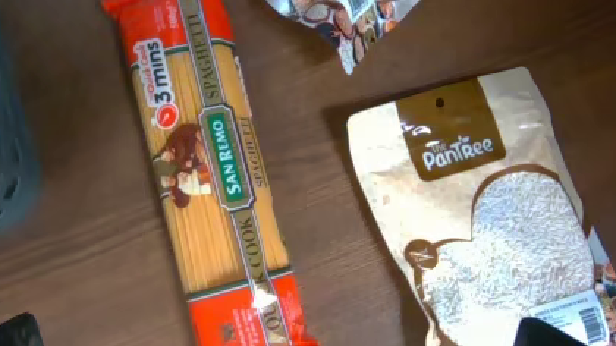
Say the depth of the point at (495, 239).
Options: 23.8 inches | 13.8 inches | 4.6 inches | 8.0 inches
13.8 inches
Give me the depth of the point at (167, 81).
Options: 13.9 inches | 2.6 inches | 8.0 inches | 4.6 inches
13.9 inches
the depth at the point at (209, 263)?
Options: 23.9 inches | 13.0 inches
13.0 inches
